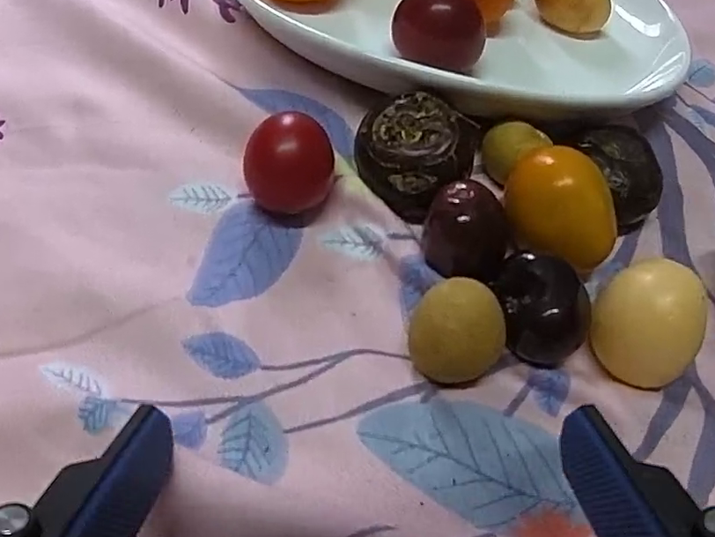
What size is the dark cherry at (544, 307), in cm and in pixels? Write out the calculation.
Physical size ≈ 3.3 cm
Edge pixels: (531, 252), (558, 365)
Size in the image = √((558 - 531)² + (365 - 252)²) = 116 px
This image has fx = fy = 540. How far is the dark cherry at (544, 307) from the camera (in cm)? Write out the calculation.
Depth = focal length · physical size / size in the image = 540 · 3.3 / 116 = 15.4 cm
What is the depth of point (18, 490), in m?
0.111
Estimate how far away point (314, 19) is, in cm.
24.2
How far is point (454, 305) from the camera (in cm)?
13.8
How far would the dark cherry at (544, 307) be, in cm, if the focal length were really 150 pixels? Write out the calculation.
Depth = focal length · physical size / size in the image = 150 · 3.3 / 116 = 4.3 cm
